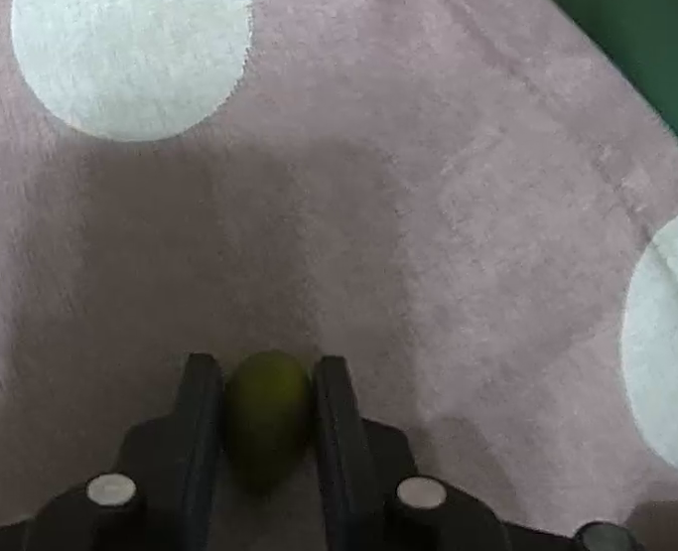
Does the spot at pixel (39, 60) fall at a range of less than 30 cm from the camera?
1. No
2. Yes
2. Yes

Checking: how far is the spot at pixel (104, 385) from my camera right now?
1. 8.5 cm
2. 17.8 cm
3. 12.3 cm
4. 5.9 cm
3. 12.3 cm

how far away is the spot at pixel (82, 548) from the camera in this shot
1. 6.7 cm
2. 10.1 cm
1. 6.7 cm

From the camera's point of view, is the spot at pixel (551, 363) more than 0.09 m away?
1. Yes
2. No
1. Yes

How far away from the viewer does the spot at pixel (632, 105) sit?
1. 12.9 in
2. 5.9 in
2. 5.9 in

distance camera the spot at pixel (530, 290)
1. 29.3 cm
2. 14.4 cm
2. 14.4 cm

